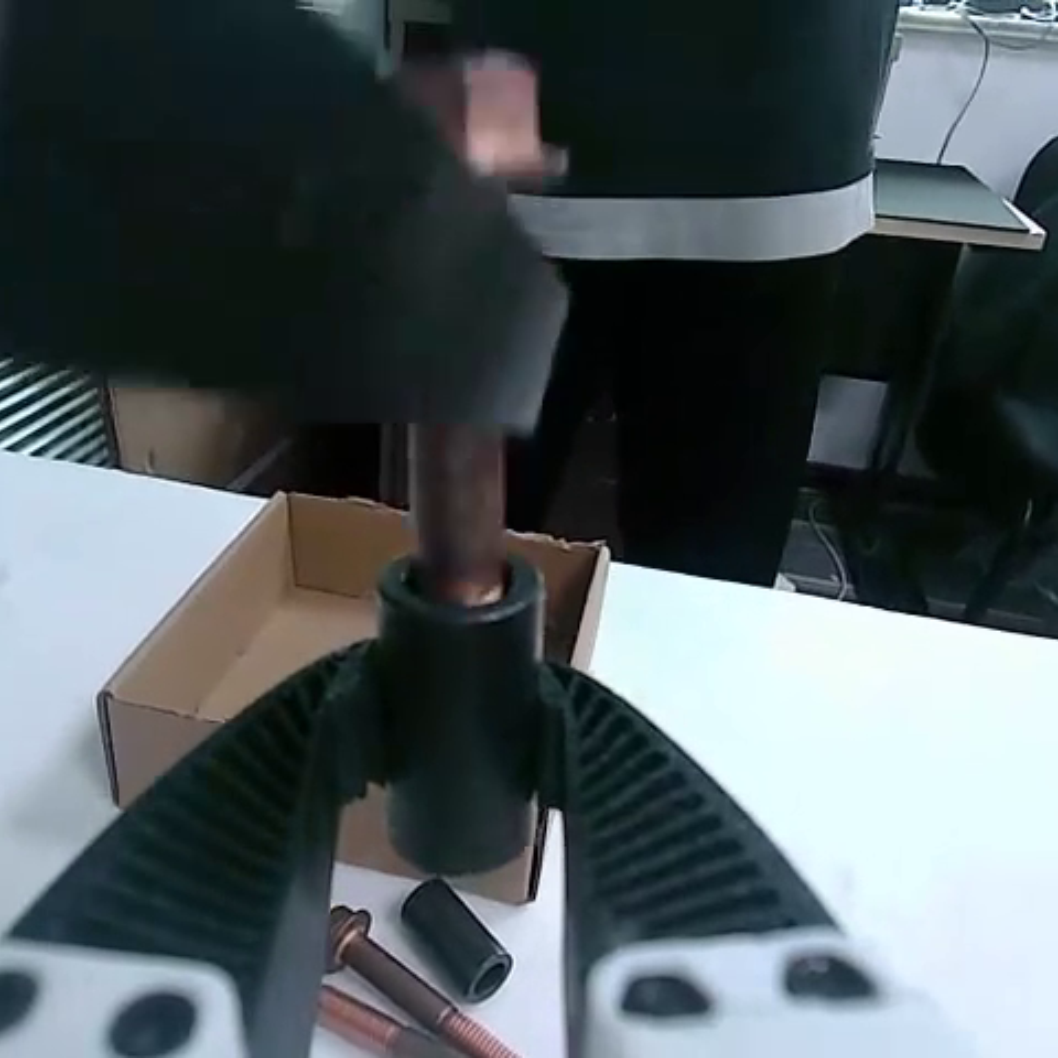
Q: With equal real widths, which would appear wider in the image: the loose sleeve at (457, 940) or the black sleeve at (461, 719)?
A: the black sleeve
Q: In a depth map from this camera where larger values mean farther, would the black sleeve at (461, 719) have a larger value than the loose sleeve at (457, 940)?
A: no
